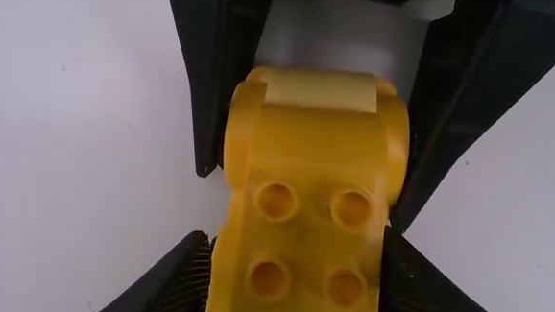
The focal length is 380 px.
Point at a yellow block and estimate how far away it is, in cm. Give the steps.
Pixel: (316, 145)
Edges: (230, 201), (387, 218)
Span in the image = sqrt((387 - 230)^2 + (218 - 201)^2) = 158 px
Actual span: about 3.7 cm
Distance from the camera = focal length * actual span / span in the image = 380 * 3.7 / 158 = 8.9 cm
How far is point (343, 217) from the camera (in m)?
0.082
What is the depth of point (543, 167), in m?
0.139
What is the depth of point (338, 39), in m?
0.148
